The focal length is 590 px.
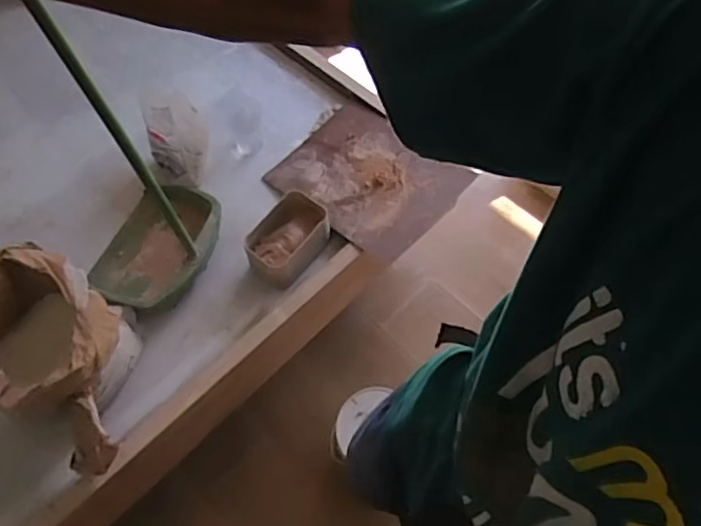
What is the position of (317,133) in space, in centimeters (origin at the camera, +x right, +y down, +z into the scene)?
(-8.5, -32.2, 142.4)

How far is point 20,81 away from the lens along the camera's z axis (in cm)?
141.4

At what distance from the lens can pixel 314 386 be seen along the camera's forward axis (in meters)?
1.547

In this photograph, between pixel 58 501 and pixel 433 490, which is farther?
pixel 58 501

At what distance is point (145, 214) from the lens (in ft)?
4.185

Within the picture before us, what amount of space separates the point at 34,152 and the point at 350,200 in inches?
32.64

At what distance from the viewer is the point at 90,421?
1035 mm

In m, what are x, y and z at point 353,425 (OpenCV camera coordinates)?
(0.004, 0.333, 1.248)

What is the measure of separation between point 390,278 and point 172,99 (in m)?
0.738

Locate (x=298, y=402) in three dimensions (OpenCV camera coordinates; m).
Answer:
(-0.139, 0.357, 1.548)

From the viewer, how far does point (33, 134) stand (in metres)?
1.444

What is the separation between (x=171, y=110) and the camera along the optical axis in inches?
49.96

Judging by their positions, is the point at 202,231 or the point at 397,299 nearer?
the point at 202,231

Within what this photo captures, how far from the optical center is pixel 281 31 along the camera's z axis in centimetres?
39.6

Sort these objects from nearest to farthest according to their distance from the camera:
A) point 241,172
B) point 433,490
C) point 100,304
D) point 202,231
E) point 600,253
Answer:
1. point 600,253
2. point 433,490
3. point 100,304
4. point 202,231
5. point 241,172

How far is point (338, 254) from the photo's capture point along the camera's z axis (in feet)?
4.038

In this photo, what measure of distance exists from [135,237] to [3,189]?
17.38 inches

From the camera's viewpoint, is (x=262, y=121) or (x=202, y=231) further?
(x=262, y=121)

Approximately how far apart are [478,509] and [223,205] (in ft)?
3.196

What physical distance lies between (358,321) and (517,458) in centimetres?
115.1

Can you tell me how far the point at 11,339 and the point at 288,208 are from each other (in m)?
0.564

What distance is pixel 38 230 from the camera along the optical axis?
133.3 centimetres

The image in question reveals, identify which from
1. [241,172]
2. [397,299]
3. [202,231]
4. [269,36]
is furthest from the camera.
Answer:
[397,299]
